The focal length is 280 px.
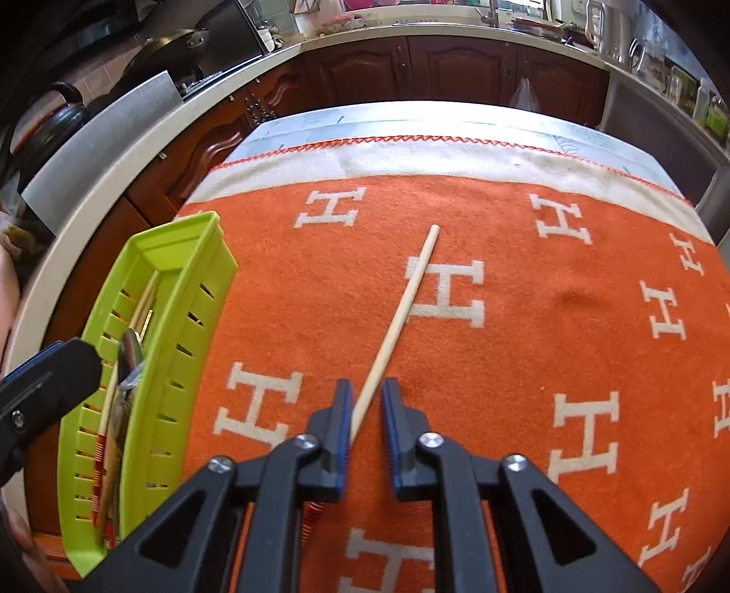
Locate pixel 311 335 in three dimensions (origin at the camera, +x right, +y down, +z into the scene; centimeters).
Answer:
(-2.9, 1.2, 15.0)

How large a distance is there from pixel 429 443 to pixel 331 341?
82 millimetres

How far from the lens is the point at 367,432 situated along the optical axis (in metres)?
0.12

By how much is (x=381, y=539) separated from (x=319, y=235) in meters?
0.18

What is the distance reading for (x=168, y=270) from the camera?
0.20 metres

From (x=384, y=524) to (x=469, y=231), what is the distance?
172 millimetres

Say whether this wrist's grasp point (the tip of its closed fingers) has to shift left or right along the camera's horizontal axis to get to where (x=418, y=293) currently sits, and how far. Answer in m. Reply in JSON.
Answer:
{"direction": "right", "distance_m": 0.027}

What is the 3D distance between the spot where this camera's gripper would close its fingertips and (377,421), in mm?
15

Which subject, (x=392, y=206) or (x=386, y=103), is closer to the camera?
(x=392, y=206)

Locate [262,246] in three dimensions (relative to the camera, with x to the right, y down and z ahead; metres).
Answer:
(-0.077, -0.050, 0.192)

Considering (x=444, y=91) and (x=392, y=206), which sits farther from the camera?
(x=444, y=91)

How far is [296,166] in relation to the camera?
0.24 metres

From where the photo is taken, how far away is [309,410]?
5.12 inches

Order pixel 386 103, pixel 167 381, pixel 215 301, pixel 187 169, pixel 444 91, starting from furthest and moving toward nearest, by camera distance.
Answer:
1. pixel 444 91
2. pixel 187 169
3. pixel 386 103
4. pixel 215 301
5. pixel 167 381

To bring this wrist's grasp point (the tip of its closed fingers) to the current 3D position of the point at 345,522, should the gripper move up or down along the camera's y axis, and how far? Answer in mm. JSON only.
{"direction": "down", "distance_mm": 58}

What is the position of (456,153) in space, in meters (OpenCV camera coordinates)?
(0.081, -0.145, 0.211)

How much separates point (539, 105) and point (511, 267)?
3.244ft

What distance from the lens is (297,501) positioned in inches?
2.35

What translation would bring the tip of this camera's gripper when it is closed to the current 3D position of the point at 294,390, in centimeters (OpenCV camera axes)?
(-3.8, 0.2, 0.7)

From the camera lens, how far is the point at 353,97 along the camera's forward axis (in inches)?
30.47

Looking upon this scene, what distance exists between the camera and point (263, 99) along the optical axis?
50.9cm

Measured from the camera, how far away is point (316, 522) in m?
0.10

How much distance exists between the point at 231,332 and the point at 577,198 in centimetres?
28.1

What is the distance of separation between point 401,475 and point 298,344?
0.316 ft

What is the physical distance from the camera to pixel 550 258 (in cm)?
14.6

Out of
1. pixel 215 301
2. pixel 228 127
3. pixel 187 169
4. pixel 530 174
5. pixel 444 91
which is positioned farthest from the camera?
pixel 444 91
